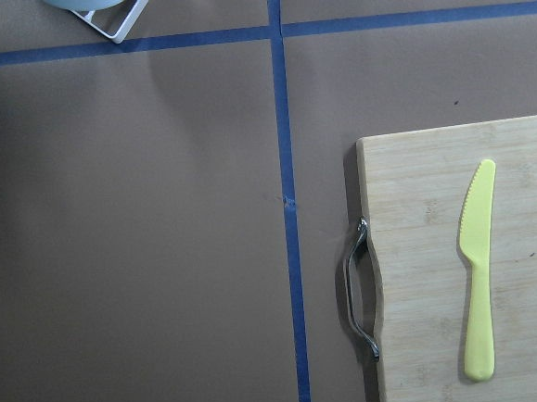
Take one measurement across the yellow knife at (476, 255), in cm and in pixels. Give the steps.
Actual span ≈ 16.6 cm
Edges: (476, 381), (477, 168)
Span in the image = √((477 - 476)² + (381 - 168)²) = 213 px
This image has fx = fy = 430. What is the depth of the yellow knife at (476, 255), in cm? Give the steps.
Distance from the camera = focal length × actual span / span in the image = 430 × 16.6 / 213 = 33.5 cm
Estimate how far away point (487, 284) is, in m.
0.331
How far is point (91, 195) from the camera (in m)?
0.342
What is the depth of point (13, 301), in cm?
34.9
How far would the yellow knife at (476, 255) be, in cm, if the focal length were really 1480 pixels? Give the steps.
Distance from the camera = focal length × actual span / span in the image = 1480 × 16.6 / 213 = 115.3 cm
